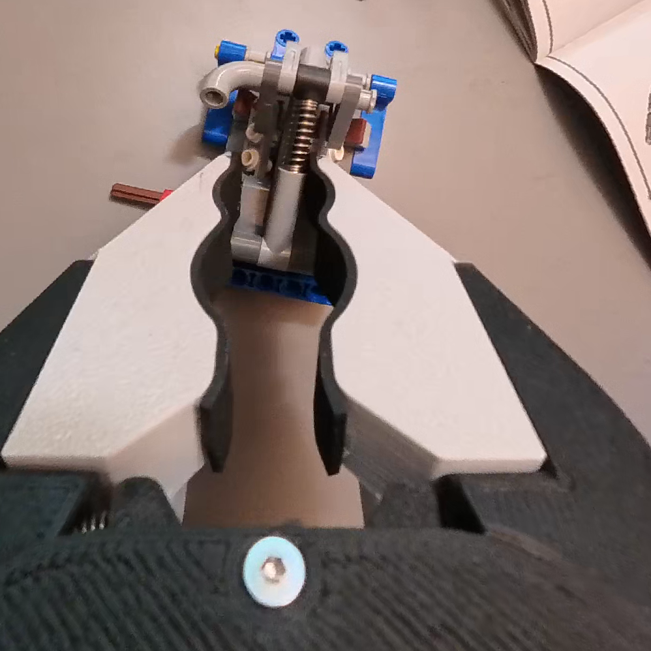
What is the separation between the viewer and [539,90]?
0.659ft

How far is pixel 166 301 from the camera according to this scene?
0.084m

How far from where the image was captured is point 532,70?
199mm

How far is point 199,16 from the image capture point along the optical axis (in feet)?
0.514

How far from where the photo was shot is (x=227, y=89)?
12.6cm

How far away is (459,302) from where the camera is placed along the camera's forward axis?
89 millimetres

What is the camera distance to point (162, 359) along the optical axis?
7.6 cm

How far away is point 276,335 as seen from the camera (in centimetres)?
17.7

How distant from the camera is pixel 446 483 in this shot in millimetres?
70

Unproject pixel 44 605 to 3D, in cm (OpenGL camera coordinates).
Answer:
(-2.6, -2.4, -5.2)
